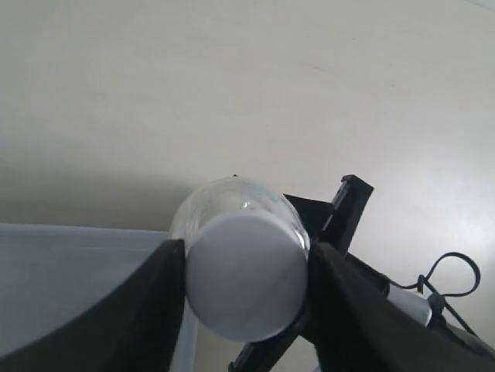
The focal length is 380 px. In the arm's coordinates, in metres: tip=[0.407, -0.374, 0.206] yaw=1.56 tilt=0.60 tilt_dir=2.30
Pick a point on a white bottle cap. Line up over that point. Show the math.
White bottle cap: at (247, 274)
Where the gripper would land: (251, 270)
Gap right in the picture ≈ -0.011 m
Gap up in the picture ≈ 0.003 m
Picture right, in the arm's axes = (cos(yaw), sin(yaw)) = (cos(1.56), sin(1.56)) = (0.011, 1.000)
Picture up, in the arm's axes = (-sin(yaw), cos(yaw)) = (-1.000, 0.011)
Move = gap right * picture right + gap up * picture up = -0.011 * (0.011, 1.000) + 0.003 * (-1.000, 0.011) = (-0.003, -0.011) m
New position = tip + move = (0.407, -0.374) + (-0.003, -0.011) = (0.404, -0.385) m
Distance to move = sqrt((-0.003)^2 + (-0.011)^2) = 0.011 m
Already lined up (within 0.02 m)? 0.011 < 0.02, so yes
